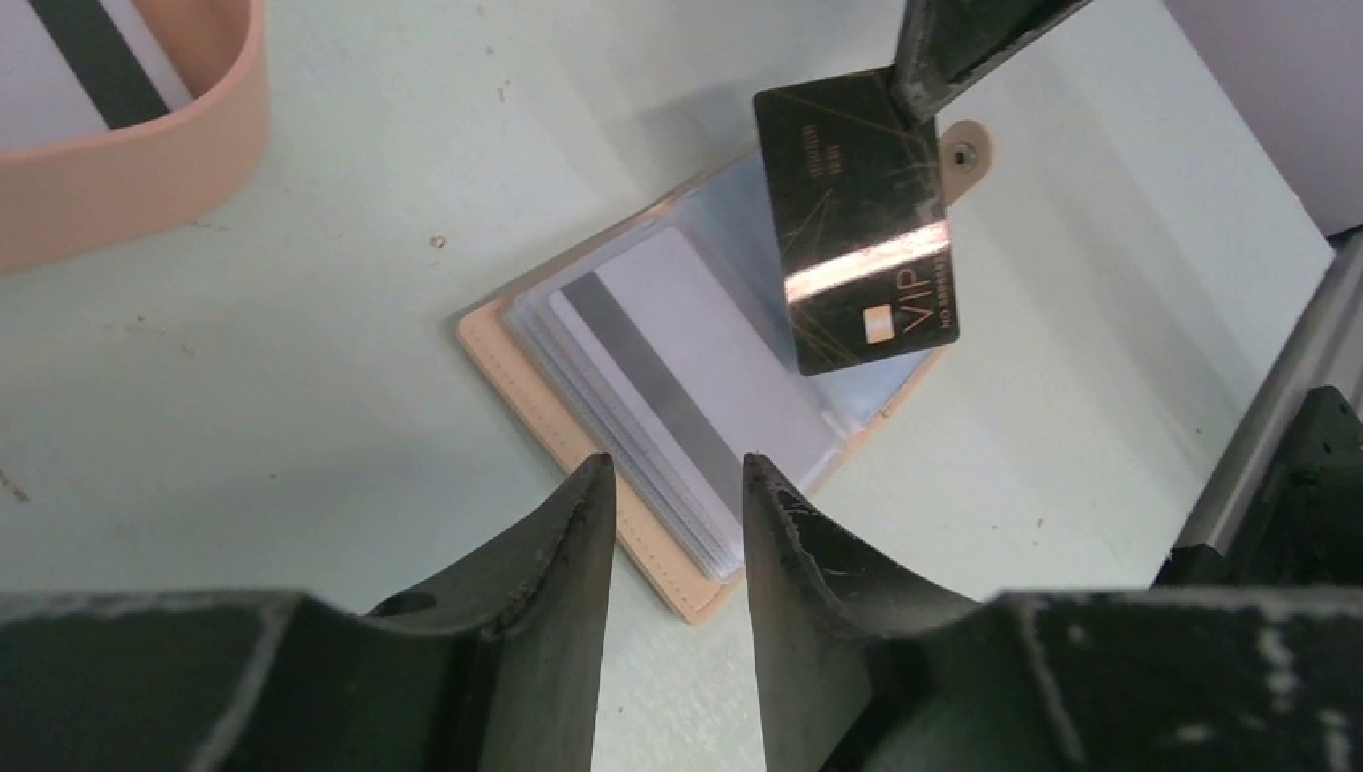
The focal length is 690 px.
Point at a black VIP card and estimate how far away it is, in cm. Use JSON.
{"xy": [854, 168], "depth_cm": 20.2}
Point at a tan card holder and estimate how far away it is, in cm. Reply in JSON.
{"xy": [693, 594], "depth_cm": 18.9}
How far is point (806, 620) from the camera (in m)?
0.074
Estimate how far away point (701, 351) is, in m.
0.206
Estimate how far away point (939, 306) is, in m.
0.212
